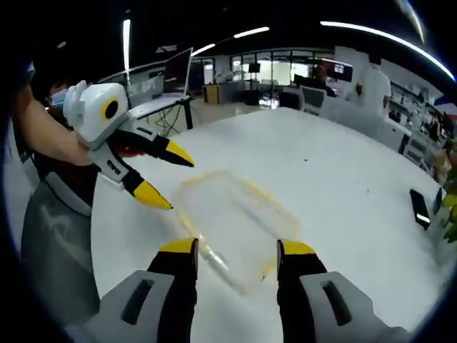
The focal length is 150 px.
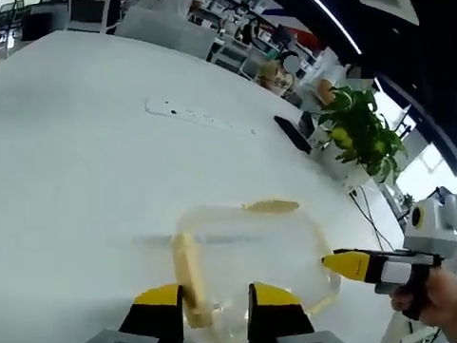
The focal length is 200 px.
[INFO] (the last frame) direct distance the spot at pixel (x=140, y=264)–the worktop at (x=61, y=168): 14.1cm.
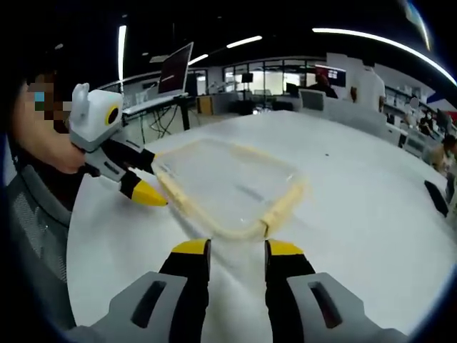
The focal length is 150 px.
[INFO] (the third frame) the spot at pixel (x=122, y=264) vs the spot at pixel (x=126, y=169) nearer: The spot at pixel (x=122, y=264).
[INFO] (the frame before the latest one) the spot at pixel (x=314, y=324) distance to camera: 20.0cm.
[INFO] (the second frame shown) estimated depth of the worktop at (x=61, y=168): 16.8cm.
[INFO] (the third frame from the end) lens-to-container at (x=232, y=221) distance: 25.5cm.
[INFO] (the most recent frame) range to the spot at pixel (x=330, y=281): 4.5cm.
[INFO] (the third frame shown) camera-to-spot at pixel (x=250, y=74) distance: 405.4cm.
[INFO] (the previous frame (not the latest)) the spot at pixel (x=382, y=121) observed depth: 51.0cm.
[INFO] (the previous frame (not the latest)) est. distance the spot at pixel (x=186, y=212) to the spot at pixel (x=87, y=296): 14.2cm.
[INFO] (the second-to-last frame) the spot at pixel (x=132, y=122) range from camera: 28.4cm.
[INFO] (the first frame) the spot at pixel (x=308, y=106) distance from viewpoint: 189.5cm.
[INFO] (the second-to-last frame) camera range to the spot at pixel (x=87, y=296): 10.9cm.
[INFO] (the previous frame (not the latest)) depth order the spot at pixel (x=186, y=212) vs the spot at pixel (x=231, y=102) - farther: The spot at pixel (x=231, y=102).
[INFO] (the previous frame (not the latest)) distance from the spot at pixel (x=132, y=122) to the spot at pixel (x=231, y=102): 34.7cm.
